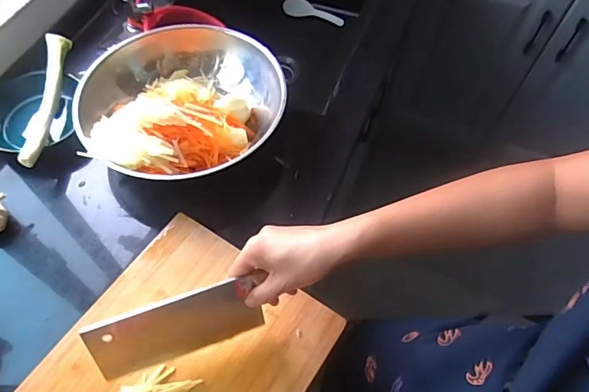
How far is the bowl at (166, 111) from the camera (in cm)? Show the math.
Opposite edges: (73, 99), (287, 99)
True size: about 32.3 cm
Size in the image = 287 - 73 = 214 px
Focal length: about 430 px
Depth = focal length * true size / size in the image = 430 * 32.3 / 214 = 64.9 cm
